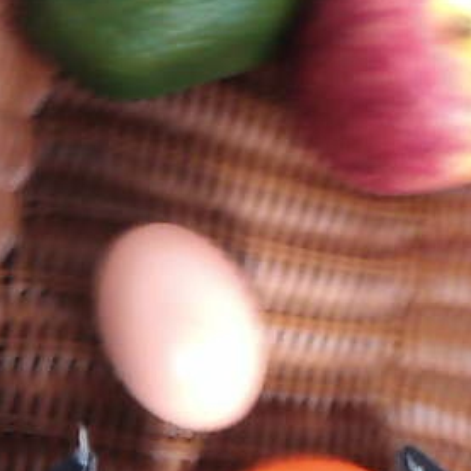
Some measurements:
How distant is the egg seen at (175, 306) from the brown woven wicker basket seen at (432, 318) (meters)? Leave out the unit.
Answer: 0.096
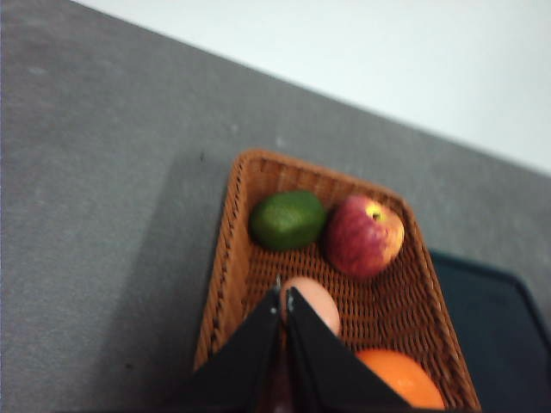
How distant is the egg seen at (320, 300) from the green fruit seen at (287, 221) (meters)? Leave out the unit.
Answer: 0.076
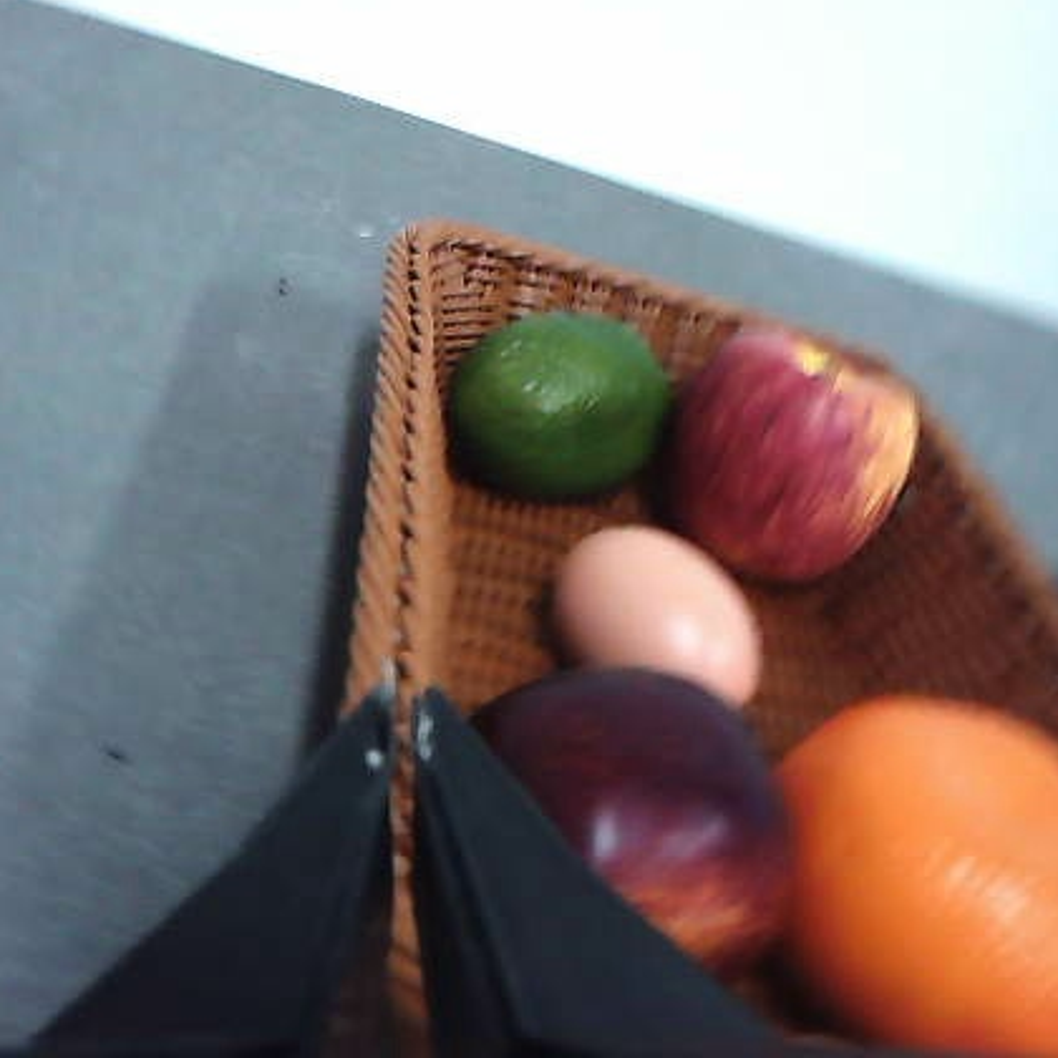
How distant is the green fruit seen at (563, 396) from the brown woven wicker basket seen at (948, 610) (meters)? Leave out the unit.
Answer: 0.129
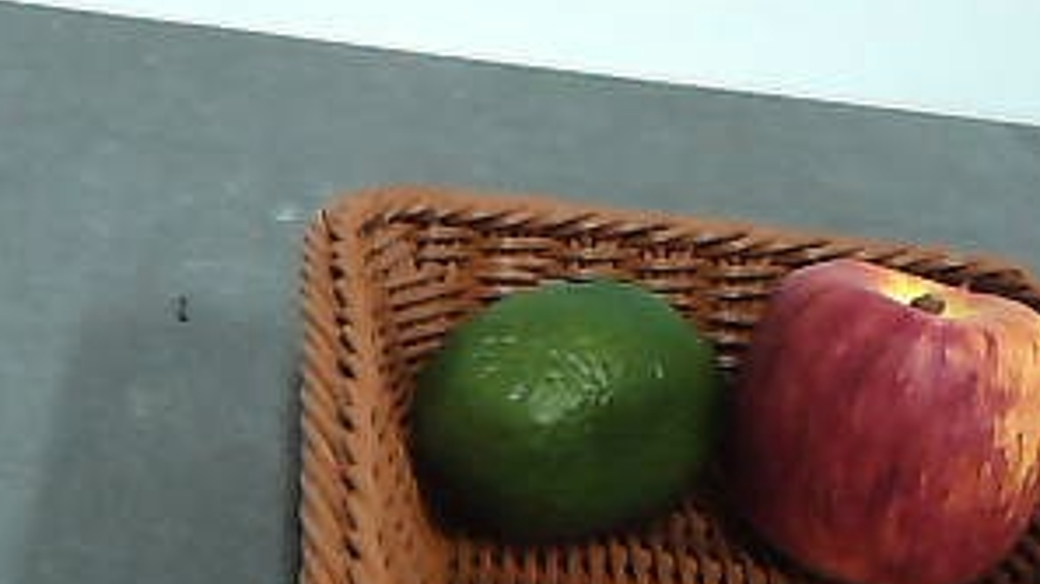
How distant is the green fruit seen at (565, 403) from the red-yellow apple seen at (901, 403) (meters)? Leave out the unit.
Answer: 0.070
